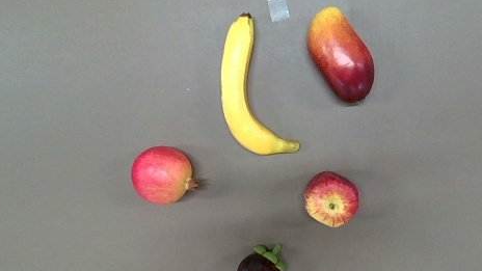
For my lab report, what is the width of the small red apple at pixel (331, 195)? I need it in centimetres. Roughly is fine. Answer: 7
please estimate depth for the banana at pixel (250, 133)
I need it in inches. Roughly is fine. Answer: 21
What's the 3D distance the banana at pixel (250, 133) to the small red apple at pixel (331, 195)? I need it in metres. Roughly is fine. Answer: 0.13
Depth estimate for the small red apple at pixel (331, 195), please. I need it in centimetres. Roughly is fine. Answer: 51
